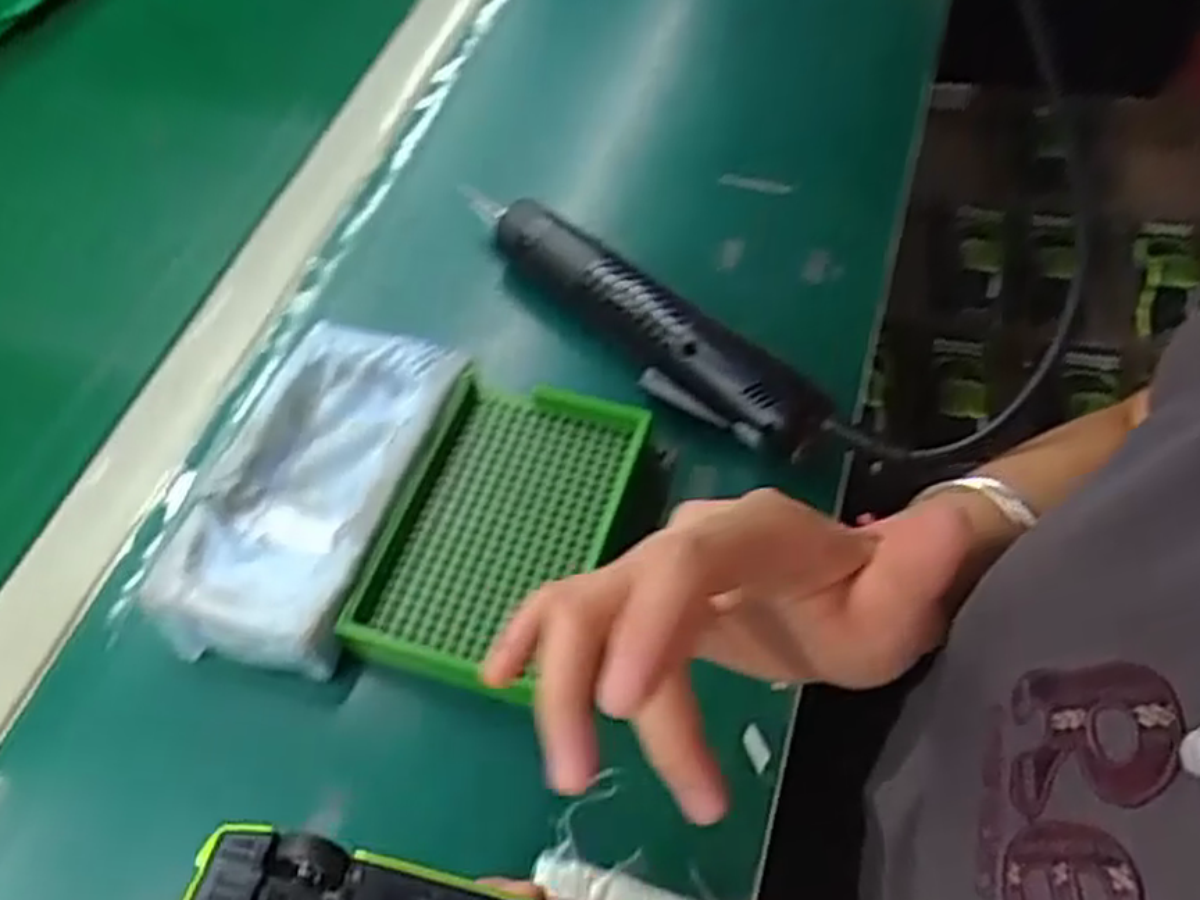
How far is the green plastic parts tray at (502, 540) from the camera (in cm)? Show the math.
Edges: (570, 392), (428, 678)
True size across the line of sight ≈ 13.7 cm
Size in pixels = sqrt((570 - 428)^2 + (678 - 392)^2) = 319 px
Focal length ≈ 1020 px
Distance from the camera = focal length * true size / size in pixels = 1020 * 13.7 / 319 = 43.8 cm
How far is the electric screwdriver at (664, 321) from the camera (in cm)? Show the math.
Edges: (465, 195), (821, 430)
True size across the line of sight ≈ 20.6 cm
Size in pixels = sqrt((821 - 465)^2 + (430 - 195)^2) = 427 px
Distance from the camera = focal length * true size / size in pixels = 1020 * 20.6 / 427 = 49.2 cm
